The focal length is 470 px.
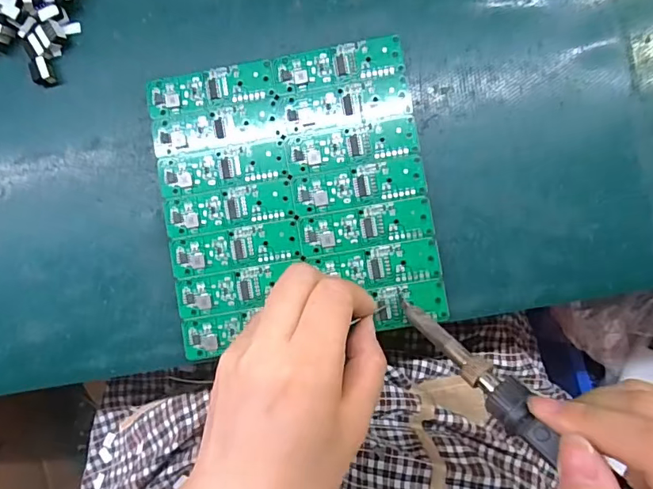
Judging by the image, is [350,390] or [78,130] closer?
[350,390]

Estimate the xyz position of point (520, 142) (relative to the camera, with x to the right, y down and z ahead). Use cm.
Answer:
(10.4, -5.5, 26.1)

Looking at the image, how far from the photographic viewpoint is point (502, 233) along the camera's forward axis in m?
0.259

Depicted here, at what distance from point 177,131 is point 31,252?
11.1 centimetres

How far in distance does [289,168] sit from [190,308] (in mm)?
91

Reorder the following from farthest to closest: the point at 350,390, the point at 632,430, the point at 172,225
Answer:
the point at 172,225 > the point at 350,390 > the point at 632,430

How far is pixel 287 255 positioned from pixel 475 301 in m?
0.103

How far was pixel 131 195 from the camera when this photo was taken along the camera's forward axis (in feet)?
0.857

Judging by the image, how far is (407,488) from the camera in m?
0.302

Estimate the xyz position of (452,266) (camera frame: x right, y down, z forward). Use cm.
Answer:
(6.7, 1.2, 25.8)

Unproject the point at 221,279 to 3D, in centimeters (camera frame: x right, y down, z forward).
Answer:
(-5.6, 1.9, 24.7)

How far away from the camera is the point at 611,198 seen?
257 millimetres

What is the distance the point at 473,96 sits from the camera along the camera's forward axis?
10.25 inches

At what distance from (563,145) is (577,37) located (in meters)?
0.058

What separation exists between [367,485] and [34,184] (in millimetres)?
268

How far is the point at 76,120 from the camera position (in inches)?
10.35

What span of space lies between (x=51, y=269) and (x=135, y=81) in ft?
0.385

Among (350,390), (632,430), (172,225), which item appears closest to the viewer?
(632,430)

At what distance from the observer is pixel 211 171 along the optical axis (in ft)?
0.815

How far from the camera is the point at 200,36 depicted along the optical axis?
26.3 cm

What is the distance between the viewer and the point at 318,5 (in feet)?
0.859

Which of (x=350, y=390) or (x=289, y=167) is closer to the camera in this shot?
(x=350, y=390)
